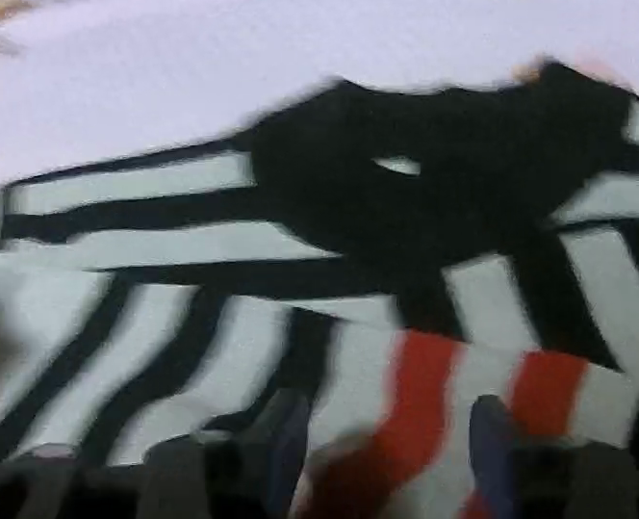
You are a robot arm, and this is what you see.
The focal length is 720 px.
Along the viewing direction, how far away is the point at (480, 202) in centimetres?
around 25.2cm

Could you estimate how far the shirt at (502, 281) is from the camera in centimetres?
around 21.8cm

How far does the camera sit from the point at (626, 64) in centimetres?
around 30.0cm

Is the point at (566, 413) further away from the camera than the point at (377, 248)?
no

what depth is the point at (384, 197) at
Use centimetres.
around 26.5cm

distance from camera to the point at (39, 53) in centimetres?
around 44.4cm

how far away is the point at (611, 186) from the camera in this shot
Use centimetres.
around 24.3cm

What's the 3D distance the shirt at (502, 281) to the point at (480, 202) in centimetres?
around 4.4cm

